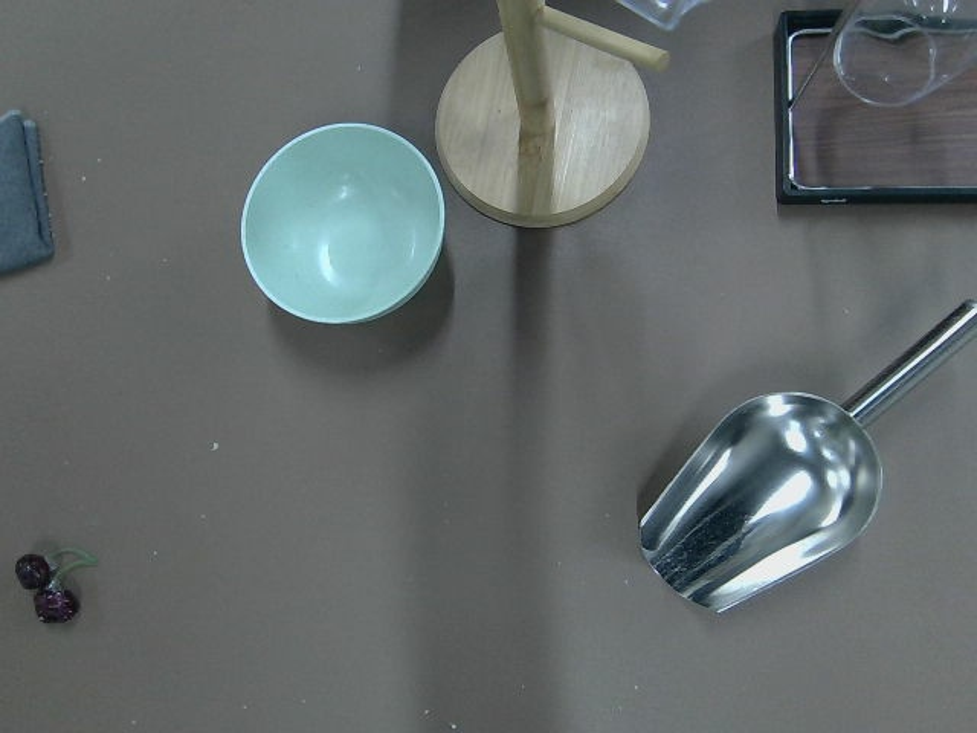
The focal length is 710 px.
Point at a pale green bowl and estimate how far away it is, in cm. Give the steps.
Position in the image: (344, 206)
Edges: (241, 223), (443, 223)
Span in pixels = 443 − 241 = 202 px
True span ≈ 13.2 cm
Distance from the camera = focal length × true span / span in pixels = 710 × 13.2 / 202 = 46.4 cm
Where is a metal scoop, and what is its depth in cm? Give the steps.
Position in the image: (779, 489)
Edges: (791, 393), (864, 528)
Span in pixels = √((864 − 791)² + (528 − 393)²) = 153 px
True span ≈ 8.5 cm
Distance from the camera = focal length × true span / span in pixels = 710 × 8.5 / 153 = 39.4 cm
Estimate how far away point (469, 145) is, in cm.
49.9
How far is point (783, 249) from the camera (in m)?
0.470
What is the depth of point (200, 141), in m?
0.539
